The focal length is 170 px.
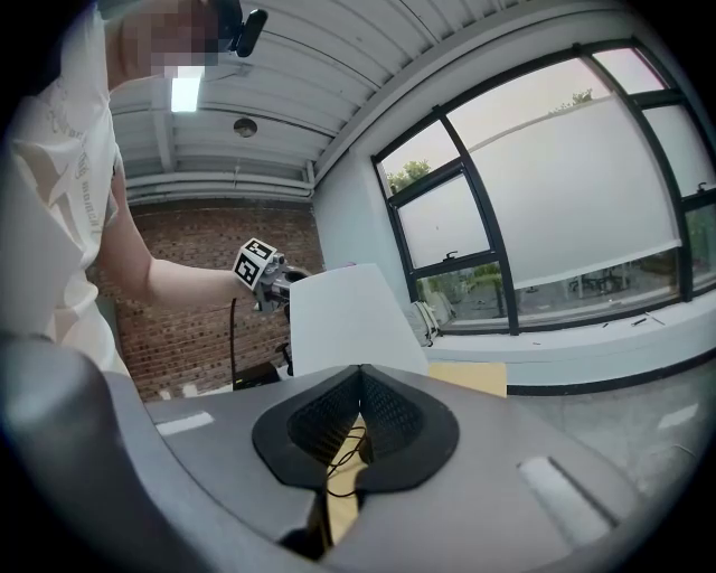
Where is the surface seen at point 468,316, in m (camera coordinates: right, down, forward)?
(1.020, 0.325, 1.454)

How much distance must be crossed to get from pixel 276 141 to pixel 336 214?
114.2cm

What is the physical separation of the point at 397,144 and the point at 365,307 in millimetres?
2113

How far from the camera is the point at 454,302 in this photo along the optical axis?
153.0 cm

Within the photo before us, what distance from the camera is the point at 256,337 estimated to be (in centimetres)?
167.1

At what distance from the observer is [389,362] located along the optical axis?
177 millimetres

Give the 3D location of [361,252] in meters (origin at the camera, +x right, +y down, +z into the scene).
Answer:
(-0.001, -0.334, 1.858)

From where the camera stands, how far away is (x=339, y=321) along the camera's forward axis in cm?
18.3

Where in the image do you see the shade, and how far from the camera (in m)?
(348, 313), 0.186 m

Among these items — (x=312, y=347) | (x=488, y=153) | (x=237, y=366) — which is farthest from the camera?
(x=237, y=366)

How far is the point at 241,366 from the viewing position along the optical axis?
4.879 ft

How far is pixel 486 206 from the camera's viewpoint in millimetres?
1085

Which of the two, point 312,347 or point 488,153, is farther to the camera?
point 488,153

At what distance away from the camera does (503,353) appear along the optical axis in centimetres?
93.2

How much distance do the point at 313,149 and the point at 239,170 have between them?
3.165ft

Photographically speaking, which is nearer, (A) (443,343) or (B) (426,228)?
(A) (443,343)

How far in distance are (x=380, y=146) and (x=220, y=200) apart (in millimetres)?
2022

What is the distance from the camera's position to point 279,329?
73.15 inches
